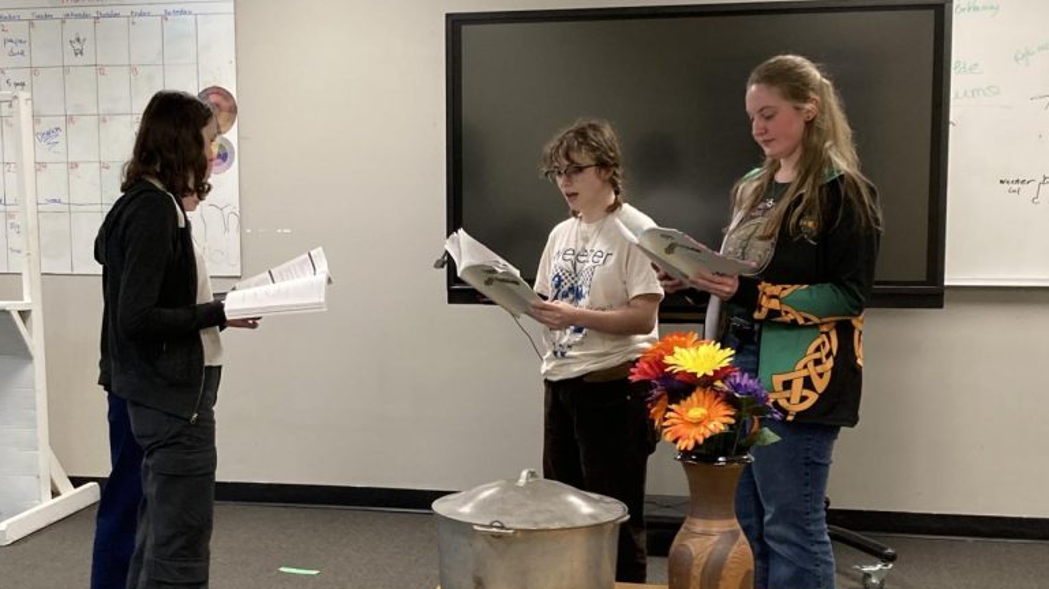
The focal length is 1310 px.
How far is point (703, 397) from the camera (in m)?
1.689
